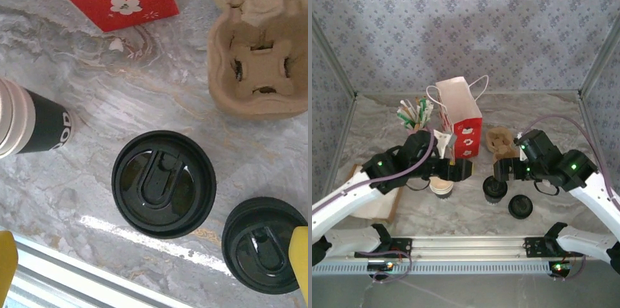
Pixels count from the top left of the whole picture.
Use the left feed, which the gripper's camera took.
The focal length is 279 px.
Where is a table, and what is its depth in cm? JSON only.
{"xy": [86, 73], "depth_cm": 38.7}
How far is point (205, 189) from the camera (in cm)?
21.3
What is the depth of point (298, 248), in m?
0.090
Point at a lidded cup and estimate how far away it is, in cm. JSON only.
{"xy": [163, 183], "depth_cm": 21.5}
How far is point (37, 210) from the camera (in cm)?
39.5
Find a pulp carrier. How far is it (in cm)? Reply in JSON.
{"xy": [271, 51], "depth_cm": 28.5}
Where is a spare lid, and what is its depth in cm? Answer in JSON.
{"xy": [264, 244], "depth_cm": 26.1}
